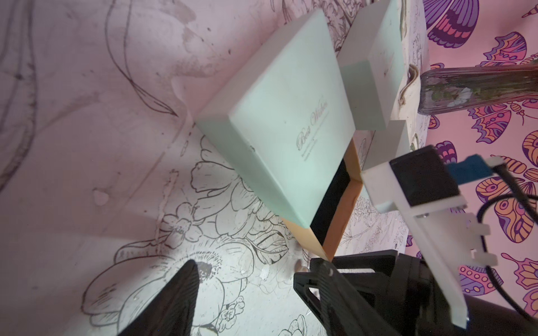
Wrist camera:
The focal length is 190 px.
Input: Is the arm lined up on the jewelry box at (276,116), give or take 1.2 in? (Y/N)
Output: N.
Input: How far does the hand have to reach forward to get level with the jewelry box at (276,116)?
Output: ~0.034 m.
